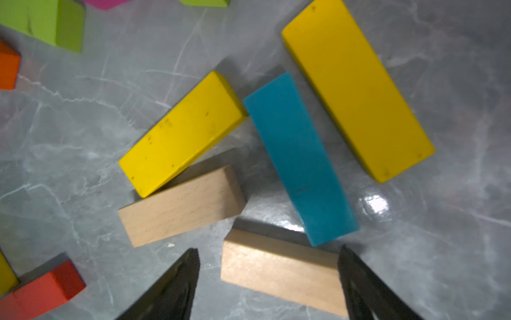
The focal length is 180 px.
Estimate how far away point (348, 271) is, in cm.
8.4
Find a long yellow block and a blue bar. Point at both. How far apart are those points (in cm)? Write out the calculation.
Long yellow block: at (327, 44), depth ~ 8.9 cm
Blue bar: at (275, 107), depth ~ 9.8 cm
Gap in the image plane ~ 3.6 cm
Depth gap = 9.8 - 8.9 = 0.9 cm
Straight-line distance = sqrt(gap in the image plane**2 + depth gap**2) = sqrt(3.6**2 + 0.9**2) = 3.7 cm
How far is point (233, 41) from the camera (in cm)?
10.9
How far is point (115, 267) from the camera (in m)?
0.159
